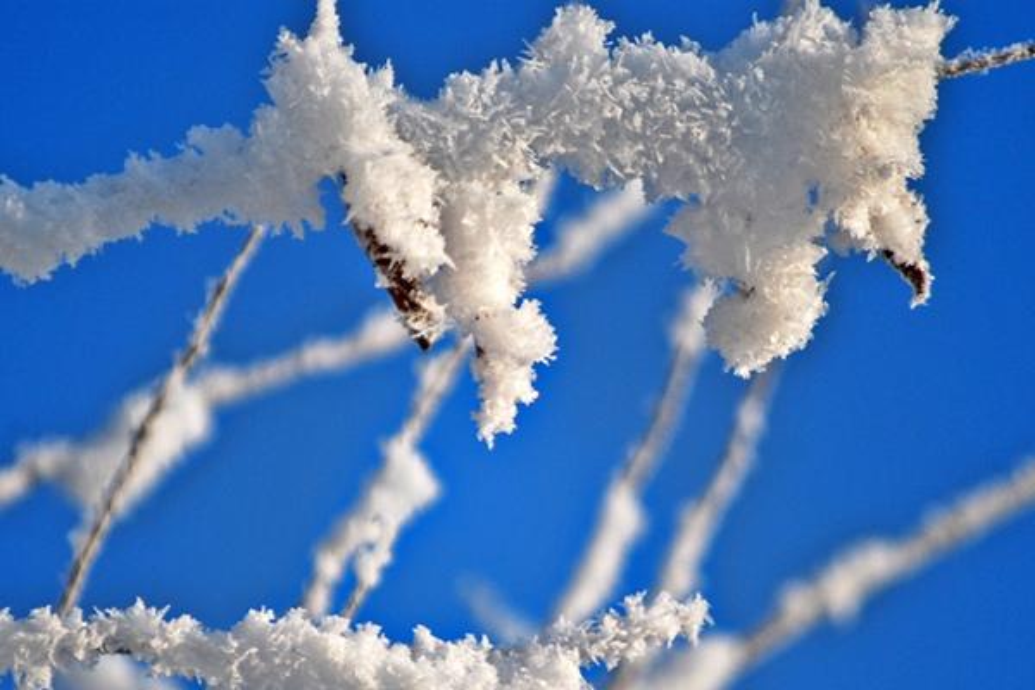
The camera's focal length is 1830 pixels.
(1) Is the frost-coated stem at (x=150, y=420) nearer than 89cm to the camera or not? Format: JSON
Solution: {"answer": true}
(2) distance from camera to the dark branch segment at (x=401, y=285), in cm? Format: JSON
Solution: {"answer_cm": 22.4}
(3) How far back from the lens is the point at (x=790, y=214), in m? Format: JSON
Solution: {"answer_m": 0.234}
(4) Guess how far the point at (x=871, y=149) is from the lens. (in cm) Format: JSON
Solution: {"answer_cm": 23.2}
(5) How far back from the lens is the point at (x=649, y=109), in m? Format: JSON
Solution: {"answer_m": 0.228}
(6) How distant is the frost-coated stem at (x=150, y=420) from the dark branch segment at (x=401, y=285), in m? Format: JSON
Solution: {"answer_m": 0.216}
